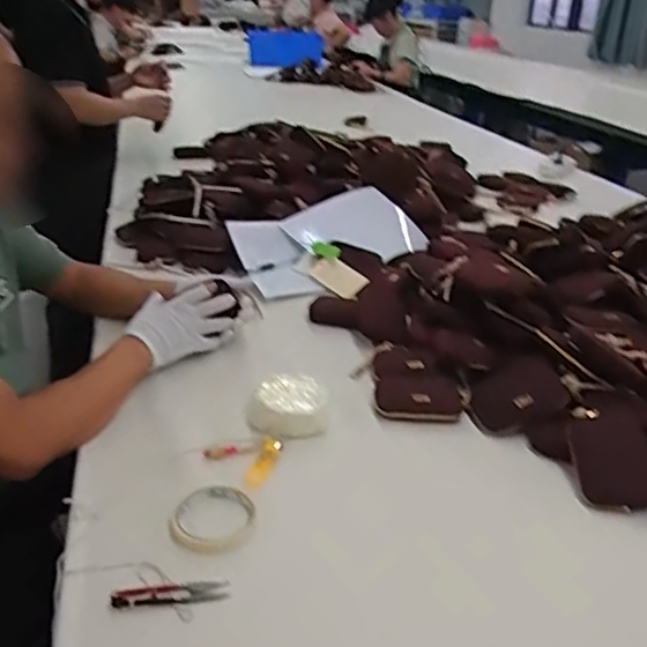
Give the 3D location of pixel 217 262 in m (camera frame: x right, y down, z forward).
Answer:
(-0.208, -0.119, 1.335)

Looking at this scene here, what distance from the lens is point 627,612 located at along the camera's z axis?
68.4cm

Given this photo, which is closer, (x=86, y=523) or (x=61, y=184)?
(x=86, y=523)

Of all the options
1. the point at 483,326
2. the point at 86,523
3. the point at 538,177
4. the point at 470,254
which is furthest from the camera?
the point at 538,177

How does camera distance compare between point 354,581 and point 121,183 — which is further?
point 121,183

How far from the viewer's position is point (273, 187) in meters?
1.574

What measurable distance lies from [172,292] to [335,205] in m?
0.523

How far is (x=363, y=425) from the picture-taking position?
87.6 cm

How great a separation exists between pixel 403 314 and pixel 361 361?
0.490 ft

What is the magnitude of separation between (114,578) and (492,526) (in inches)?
15.95

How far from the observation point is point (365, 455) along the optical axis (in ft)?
2.719

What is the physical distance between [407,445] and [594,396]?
250 mm

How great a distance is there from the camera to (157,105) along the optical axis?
2126mm

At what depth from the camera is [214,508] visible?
73.4 cm

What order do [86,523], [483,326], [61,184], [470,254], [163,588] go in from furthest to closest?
[61,184], [470,254], [483,326], [86,523], [163,588]

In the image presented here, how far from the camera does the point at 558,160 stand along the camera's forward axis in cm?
225.2

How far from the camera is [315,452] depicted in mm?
830

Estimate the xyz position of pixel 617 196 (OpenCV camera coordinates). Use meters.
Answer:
(0.910, -0.392, 2.101)

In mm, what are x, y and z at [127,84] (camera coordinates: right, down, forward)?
(-655, -798, 2271)

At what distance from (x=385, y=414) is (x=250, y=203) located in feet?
2.450

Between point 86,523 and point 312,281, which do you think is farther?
point 312,281

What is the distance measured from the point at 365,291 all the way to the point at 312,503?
575 mm

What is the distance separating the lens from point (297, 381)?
89.9cm
